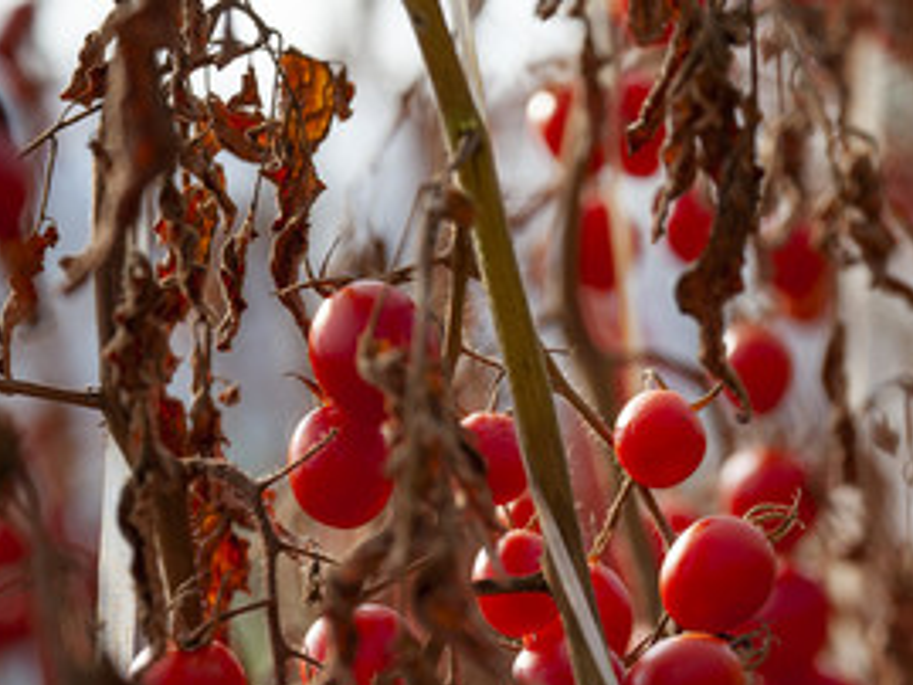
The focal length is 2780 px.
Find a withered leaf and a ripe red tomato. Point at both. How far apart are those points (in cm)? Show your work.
Withered leaf: at (300, 164), depth ≈ 62.3 cm
Ripe red tomato: at (354, 334), depth ≈ 59.7 cm
Offset in the image plane ≈ 4.3 cm
Depth offset = 62.3 - 59.7 = 2.6 cm
Straight-line distance = sqrt(offset in the image plane^2 + depth offset^2) = sqrt(4.3^2 + 2.6^2) = 5.0 cm
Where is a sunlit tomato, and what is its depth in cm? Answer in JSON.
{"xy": [337, 469], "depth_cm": 62.4}
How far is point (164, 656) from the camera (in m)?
0.61
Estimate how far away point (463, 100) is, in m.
0.59
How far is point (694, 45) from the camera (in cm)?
61.1
